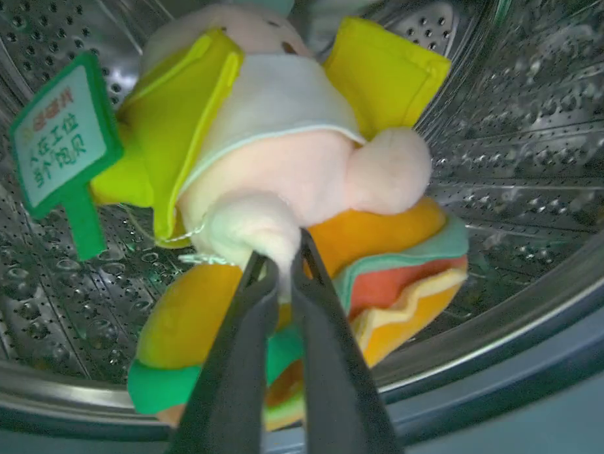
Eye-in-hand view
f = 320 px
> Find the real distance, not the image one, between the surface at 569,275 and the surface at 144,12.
37.7 cm
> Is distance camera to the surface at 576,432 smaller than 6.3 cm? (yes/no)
No
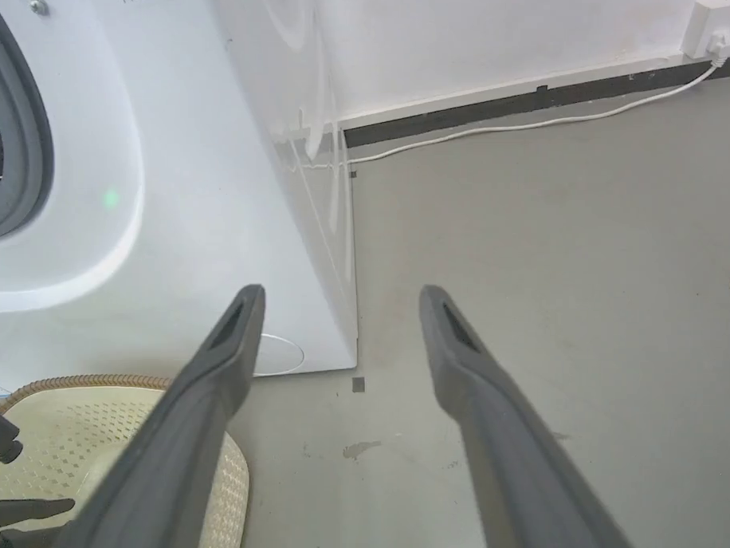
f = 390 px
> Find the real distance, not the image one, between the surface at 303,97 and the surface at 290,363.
30.4 cm
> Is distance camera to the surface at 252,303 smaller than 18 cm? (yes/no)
Yes
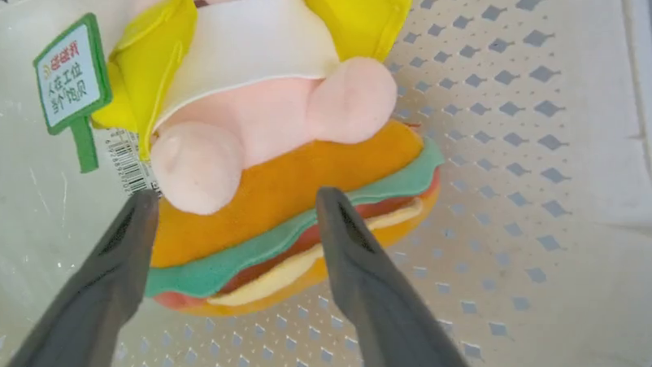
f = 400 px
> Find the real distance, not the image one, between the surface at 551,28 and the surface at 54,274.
26.3 cm
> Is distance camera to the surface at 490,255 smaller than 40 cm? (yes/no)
Yes
